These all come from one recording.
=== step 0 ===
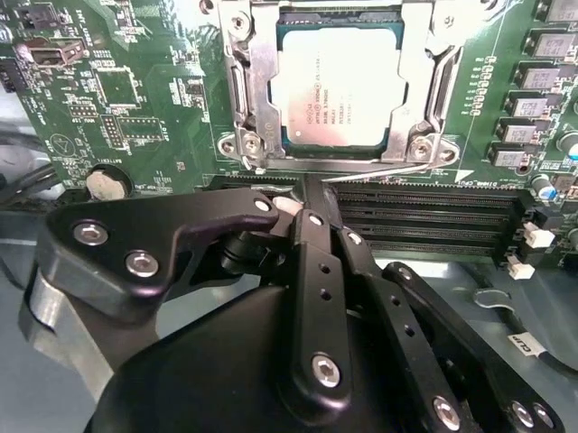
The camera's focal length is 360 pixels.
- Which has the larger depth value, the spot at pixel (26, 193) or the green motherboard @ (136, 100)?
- the spot at pixel (26, 193)
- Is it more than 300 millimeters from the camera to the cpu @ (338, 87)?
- no
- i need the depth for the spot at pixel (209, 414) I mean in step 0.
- about 55 millimeters
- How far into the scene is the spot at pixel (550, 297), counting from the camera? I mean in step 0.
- about 170 millimeters
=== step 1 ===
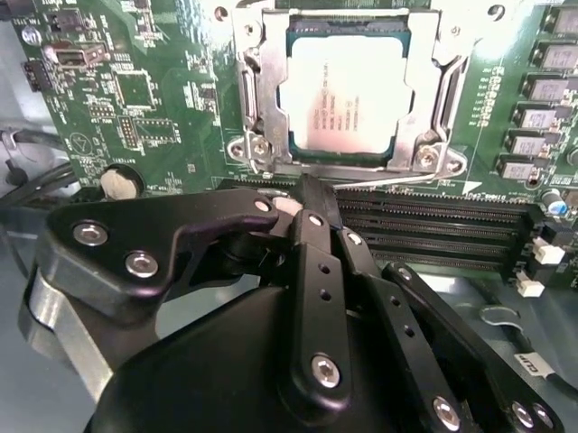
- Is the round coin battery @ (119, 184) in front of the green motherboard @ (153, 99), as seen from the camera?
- no
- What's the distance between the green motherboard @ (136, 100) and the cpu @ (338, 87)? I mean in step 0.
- about 88 millimeters
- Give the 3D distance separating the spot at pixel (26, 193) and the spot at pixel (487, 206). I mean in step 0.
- about 252 millimeters
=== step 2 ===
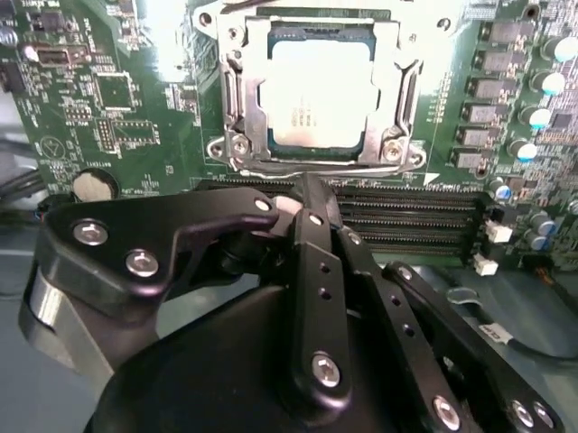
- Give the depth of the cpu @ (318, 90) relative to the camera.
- about 150 millimeters
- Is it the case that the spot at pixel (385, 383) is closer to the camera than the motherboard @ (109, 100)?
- yes
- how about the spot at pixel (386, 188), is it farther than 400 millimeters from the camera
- no
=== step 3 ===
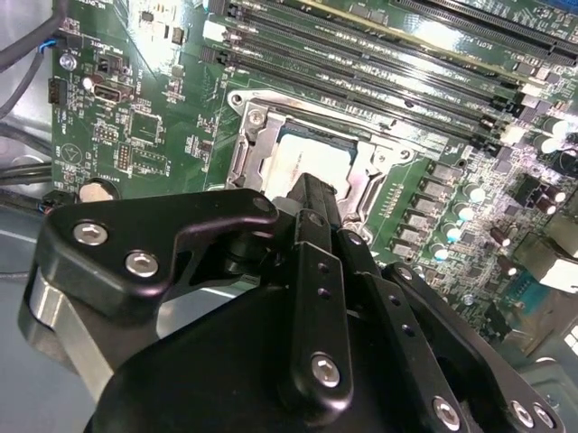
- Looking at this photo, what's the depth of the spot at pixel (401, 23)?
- about 168 millimeters
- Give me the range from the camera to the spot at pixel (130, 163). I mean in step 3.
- about 207 millimeters
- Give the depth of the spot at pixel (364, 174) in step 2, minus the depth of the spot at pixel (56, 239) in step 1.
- 107 millimeters
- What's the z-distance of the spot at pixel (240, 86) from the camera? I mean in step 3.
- about 185 millimeters
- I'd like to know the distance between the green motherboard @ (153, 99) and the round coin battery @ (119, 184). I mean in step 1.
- about 52 millimeters
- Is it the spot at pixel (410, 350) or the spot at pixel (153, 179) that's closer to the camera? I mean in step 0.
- the spot at pixel (410, 350)
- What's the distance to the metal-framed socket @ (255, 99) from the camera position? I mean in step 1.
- about 145 millimeters
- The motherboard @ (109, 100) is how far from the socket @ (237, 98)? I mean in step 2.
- about 62 millimeters
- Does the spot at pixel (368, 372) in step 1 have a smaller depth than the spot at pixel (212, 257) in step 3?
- yes
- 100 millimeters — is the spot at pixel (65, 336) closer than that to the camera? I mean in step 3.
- yes
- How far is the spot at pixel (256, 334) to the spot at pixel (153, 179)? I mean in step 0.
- about 131 millimeters
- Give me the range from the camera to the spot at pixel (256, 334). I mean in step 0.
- about 73 millimeters
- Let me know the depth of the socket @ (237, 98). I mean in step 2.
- about 156 millimeters
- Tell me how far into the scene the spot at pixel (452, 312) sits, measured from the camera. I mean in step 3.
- about 107 millimeters
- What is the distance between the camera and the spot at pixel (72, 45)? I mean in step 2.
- about 155 millimeters
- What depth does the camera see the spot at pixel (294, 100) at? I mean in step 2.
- about 152 millimeters
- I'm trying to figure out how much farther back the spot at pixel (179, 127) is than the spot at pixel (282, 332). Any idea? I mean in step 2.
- about 96 millimeters
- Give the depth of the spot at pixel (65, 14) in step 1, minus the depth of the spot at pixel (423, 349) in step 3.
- 66 millimeters
